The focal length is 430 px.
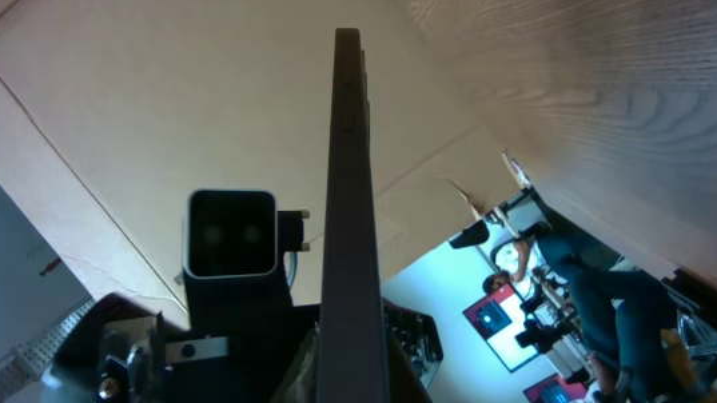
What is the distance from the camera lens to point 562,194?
595mm

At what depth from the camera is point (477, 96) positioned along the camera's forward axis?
0.65 metres

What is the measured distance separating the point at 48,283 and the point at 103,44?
157.6cm

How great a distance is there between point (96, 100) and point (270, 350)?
27.06 inches

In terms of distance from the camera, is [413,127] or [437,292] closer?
[413,127]

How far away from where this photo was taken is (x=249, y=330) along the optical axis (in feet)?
0.63

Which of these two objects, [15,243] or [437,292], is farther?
[437,292]

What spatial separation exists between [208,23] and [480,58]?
44.8 centimetres

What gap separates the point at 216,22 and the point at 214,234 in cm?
59.6

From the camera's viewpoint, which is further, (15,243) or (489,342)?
(489,342)

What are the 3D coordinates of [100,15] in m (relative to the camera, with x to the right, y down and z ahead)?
(-0.406, -0.294, 0.678)

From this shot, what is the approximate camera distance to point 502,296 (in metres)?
3.52

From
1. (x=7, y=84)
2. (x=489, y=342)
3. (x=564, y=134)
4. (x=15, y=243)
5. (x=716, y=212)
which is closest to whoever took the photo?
(x=716, y=212)

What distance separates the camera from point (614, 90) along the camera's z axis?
0.27 m

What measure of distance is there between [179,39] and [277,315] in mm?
639

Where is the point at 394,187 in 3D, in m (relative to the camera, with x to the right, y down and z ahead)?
(0.067, -0.026, 0.802)

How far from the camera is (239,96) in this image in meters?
0.72

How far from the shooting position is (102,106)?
709mm

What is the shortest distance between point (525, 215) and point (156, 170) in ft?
11.40

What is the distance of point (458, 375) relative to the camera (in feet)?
12.13

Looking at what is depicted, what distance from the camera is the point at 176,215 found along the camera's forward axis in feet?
2.48

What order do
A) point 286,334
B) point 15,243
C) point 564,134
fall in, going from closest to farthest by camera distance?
1. point 286,334
2. point 564,134
3. point 15,243

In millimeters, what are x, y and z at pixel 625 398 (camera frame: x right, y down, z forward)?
(1034, 762, 1659)
